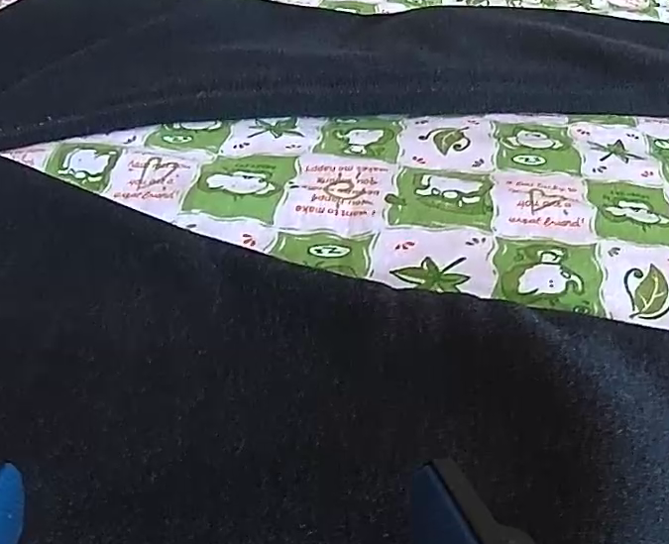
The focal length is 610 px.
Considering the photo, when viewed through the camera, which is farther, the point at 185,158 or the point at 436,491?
the point at 185,158

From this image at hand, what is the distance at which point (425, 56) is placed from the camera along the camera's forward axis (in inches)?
12.18

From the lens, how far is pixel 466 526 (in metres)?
0.090

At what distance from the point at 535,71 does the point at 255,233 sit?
17.7 centimetres

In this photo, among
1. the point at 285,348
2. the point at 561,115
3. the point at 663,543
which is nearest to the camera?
the point at 663,543

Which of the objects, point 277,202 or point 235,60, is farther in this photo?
point 235,60

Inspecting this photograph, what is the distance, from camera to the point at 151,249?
0.692 feet

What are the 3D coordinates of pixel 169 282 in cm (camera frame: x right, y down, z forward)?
(-5.6, 0.4, 20.1)

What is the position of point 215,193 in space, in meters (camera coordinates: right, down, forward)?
(-0.048, -0.032, 0.245)

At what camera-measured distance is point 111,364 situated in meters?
0.178

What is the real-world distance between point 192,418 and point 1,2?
42.9 cm

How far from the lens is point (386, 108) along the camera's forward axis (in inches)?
11.64

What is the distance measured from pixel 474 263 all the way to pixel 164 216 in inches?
4.85

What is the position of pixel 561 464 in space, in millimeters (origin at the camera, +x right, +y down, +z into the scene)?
(60, 47, 143)

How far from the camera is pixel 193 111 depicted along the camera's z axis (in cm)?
29.1

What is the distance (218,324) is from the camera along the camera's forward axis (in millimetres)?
189

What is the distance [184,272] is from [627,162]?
0.663ft

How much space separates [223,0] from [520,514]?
328mm

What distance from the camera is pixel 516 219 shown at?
22.7 cm

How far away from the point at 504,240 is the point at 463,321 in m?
0.052

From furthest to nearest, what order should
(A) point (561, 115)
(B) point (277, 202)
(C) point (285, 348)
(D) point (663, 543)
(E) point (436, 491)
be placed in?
1. (A) point (561, 115)
2. (B) point (277, 202)
3. (C) point (285, 348)
4. (D) point (663, 543)
5. (E) point (436, 491)

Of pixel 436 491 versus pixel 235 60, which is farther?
pixel 235 60

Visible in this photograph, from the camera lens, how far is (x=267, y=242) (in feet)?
0.745
